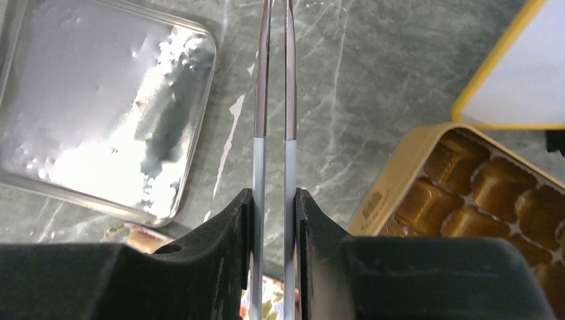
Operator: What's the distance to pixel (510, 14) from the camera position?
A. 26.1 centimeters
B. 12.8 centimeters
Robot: A
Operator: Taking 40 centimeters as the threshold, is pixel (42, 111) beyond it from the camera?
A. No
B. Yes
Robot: A
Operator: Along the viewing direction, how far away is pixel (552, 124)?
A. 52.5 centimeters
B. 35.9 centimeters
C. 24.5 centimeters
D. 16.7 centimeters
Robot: C
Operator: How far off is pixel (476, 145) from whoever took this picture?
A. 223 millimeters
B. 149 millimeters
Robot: A
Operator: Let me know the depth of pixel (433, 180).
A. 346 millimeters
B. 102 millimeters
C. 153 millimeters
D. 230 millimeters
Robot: D
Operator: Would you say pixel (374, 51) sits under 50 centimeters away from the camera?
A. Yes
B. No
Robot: A
